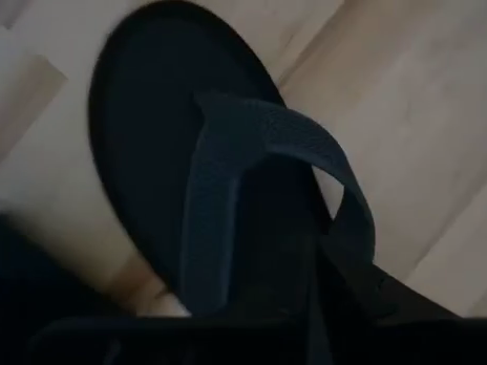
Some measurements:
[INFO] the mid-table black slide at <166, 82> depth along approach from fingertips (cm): 8.9
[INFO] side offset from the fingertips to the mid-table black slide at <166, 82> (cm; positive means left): 7.1
